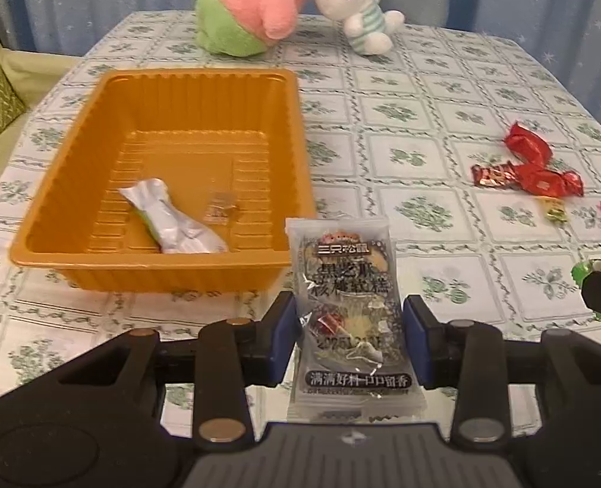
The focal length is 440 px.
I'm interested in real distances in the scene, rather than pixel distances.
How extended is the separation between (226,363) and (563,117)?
648 mm

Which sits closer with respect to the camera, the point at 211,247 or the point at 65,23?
the point at 211,247

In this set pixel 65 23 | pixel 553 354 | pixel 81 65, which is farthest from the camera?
pixel 65 23

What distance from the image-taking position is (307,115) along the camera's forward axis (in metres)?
0.501

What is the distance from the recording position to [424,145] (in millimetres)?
476

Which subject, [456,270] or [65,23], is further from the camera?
[65,23]

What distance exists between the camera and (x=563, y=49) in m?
0.822

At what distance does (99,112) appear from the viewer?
395 millimetres

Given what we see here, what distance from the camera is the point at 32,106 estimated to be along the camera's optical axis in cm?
108.0

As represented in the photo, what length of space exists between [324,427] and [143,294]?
283 mm

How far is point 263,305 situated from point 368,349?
0.621 feet

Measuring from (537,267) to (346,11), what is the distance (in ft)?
1.463

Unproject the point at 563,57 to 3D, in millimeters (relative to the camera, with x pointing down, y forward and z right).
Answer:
(-429, 834, 610)

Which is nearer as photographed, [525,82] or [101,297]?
[101,297]

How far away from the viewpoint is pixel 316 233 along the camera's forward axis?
16.8cm

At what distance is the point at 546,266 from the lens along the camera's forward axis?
1.176 ft

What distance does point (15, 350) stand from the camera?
27.4 cm

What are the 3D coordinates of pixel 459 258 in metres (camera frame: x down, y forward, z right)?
(0.014, 0.363, 0.135)

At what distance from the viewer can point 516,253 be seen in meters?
0.369

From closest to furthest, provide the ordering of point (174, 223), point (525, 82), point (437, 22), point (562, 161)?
point (174, 223)
point (562, 161)
point (525, 82)
point (437, 22)

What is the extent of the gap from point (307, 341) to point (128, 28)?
2.432ft

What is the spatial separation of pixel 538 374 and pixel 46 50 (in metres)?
1.498

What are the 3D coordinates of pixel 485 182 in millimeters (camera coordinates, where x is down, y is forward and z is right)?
(-62, 431, 193)
